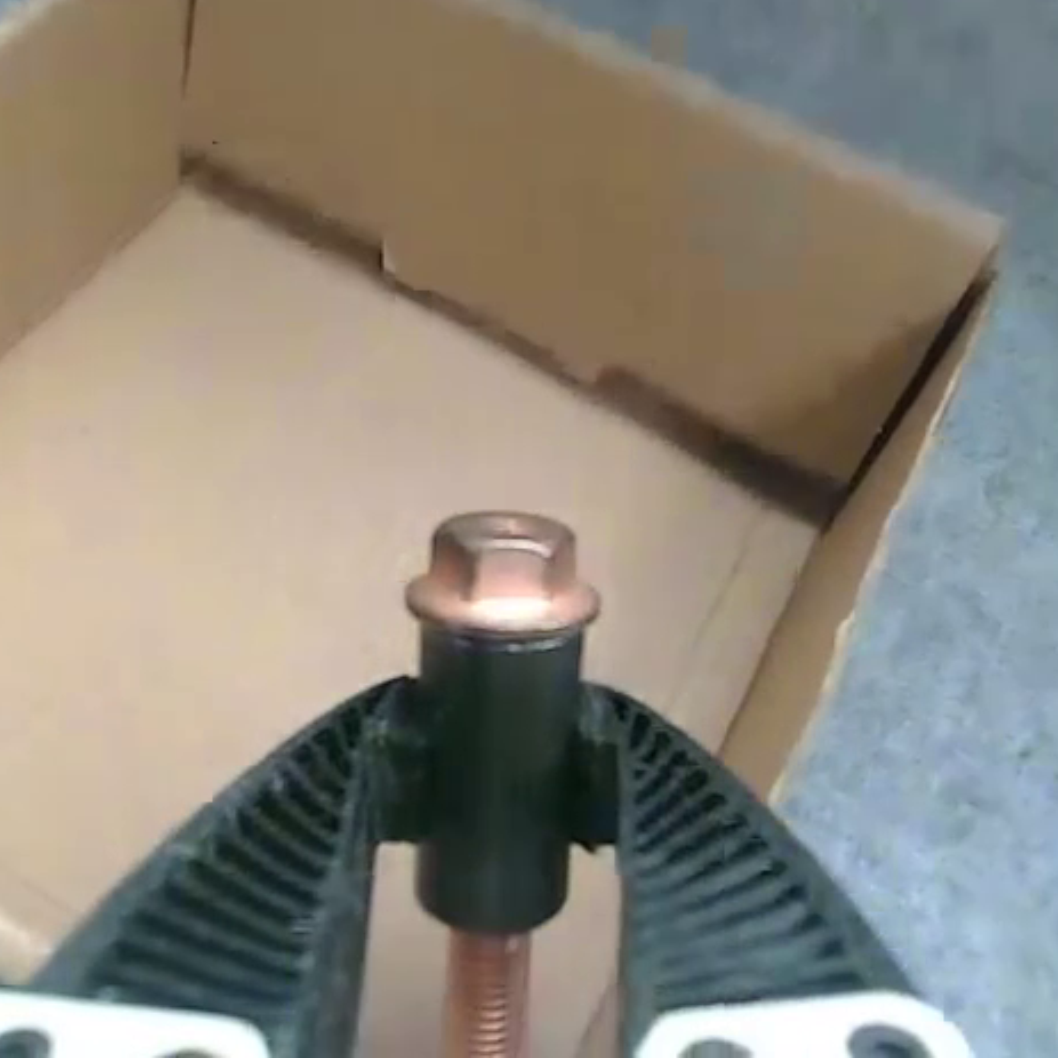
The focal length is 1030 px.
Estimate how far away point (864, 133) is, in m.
0.24
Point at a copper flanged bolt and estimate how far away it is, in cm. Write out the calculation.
Pixel: (501, 579)
Endpoints: (502, 513), (502, 636)
Size in the image = 636 − 513 = 123 px
Actual size ≈ 1.4 cm
Distance = focal length × actual size ÷ size in the image = 1030 × 1.4 ÷ 123 = 11.7 cm
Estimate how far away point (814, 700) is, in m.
0.12
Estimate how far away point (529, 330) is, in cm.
20.0
